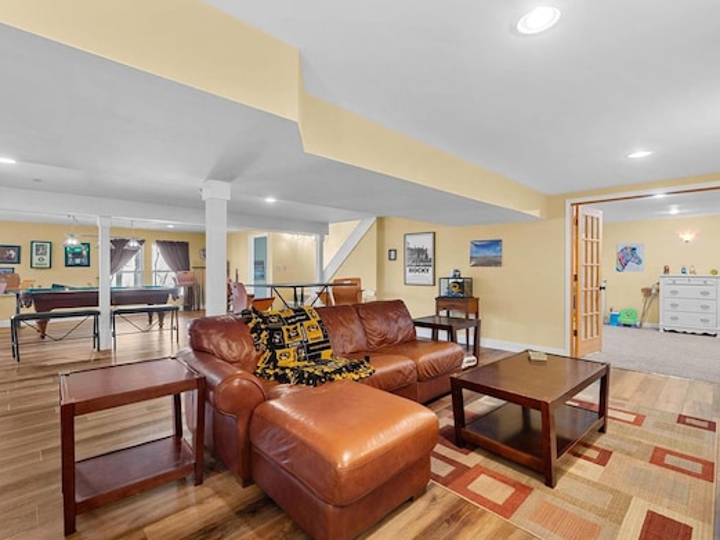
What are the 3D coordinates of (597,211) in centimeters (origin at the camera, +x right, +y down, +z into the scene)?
(359, -88, 548)

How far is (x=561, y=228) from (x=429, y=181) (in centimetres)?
291

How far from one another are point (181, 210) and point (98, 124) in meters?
4.62

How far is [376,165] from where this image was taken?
9.21 feet

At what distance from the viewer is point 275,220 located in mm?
7428

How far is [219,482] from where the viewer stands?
2038mm

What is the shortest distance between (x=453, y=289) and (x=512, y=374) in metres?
3.32

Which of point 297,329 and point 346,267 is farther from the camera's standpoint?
point 346,267

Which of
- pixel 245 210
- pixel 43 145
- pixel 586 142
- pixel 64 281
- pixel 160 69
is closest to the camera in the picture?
pixel 160 69

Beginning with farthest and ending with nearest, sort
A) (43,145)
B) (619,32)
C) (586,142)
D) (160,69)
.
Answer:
(586,142) > (43,145) > (619,32) > (160,69)

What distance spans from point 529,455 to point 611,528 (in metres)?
0.49

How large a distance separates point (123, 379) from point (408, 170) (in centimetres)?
252

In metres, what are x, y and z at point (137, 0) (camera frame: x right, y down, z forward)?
(-0.83, -1.01, 1.32)

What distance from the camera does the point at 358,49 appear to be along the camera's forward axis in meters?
1.78

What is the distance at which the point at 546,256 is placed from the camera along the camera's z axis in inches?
206

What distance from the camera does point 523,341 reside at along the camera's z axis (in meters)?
5.45

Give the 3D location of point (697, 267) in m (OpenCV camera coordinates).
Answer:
(6.59, -0.05, 7.12)

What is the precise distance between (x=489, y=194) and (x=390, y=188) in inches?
53.8

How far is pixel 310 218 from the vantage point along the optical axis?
7.52 metres

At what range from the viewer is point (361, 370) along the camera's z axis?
8.63 feet

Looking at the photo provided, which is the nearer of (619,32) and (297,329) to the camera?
(619,32)

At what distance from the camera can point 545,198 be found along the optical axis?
5233 mm

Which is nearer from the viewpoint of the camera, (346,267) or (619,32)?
(619,32)
